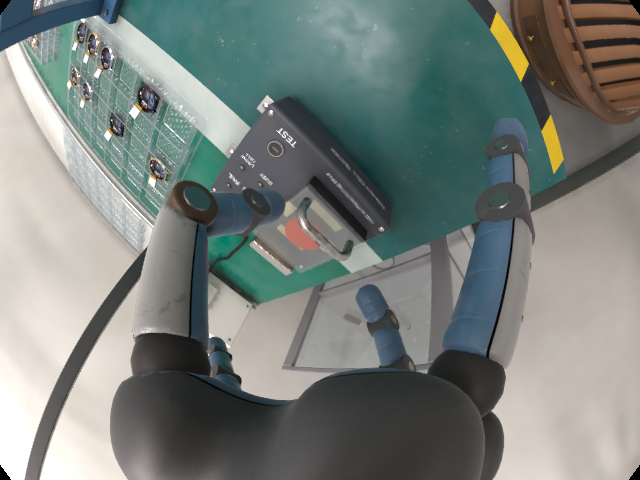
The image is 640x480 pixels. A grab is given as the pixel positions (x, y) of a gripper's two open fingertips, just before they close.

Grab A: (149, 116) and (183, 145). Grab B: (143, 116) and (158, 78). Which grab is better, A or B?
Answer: B

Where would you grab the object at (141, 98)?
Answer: [[143, 75], [155, 119]]

